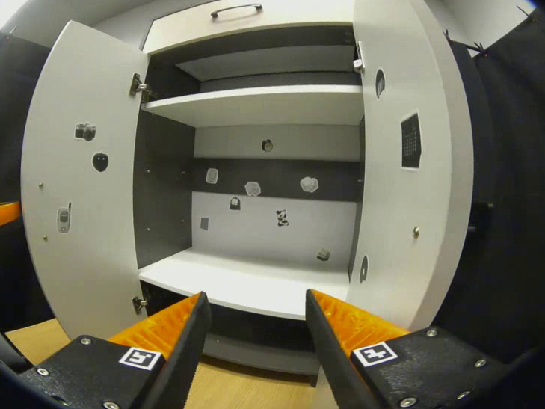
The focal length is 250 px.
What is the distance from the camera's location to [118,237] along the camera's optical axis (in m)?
0.417

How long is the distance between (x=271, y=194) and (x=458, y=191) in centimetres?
54.1

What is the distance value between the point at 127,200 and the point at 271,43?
495mm

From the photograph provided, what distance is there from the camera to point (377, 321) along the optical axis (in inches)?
4.00

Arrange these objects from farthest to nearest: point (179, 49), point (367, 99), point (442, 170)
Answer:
point (179, 49), point (367, 99), point (442, 170)

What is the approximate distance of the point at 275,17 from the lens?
326 mm

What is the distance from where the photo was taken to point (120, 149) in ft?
1.318

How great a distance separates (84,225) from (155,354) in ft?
1.300

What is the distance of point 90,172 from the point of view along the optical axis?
1.108ft

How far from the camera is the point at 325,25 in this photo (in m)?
0.316

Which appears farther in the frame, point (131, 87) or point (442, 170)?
point (131, 87)

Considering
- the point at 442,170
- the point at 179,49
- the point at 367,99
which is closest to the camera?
the point at 442,170

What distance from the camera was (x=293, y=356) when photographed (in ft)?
1.553

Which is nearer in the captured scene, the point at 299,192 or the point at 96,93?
the point at 96,93

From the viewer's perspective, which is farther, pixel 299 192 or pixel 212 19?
pixel 299 192

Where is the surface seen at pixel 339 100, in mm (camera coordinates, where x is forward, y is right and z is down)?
(369, 120, -201)

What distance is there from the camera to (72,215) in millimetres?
306

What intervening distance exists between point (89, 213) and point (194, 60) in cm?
48.0

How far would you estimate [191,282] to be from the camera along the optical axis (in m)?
0.482

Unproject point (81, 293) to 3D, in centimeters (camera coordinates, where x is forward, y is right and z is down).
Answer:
(31.3, -35.0, 20.3)

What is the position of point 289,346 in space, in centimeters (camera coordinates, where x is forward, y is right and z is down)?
(50.8, 5.1, 41.0)

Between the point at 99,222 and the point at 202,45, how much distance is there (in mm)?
478

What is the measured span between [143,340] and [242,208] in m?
0.557
